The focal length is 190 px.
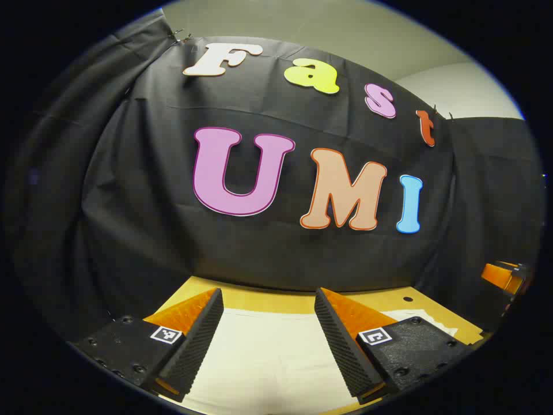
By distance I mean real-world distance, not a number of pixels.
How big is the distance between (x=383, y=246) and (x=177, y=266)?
2.466 feet

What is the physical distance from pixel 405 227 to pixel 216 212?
65.6 cm

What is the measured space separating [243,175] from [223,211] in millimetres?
134

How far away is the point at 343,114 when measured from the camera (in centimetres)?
52.3

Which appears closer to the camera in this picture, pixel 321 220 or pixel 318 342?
pixel 318 342

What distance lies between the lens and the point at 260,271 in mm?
573

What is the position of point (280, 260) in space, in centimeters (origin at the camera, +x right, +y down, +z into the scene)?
(1.4, 19.2, 56.3)

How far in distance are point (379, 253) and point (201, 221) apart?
2.007ft

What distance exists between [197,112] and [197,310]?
0.58 meters

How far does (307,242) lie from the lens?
555 mm

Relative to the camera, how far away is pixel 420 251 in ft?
1.86

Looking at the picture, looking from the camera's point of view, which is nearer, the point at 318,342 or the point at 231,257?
the point at 318,342

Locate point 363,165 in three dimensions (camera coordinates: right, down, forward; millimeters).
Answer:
(286, -156, 543)

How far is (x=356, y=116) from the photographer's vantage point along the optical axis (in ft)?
1.74

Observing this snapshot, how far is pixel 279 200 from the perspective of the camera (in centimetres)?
53.2

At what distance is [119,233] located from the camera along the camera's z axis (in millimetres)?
469

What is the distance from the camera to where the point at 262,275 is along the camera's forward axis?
1.886 ft

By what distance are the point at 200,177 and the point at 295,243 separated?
36.7cm

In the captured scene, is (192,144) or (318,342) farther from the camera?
(192,144)

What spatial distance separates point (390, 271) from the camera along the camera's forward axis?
0.57 m

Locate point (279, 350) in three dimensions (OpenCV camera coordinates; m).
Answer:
(0.008, 0.355, 0.287)
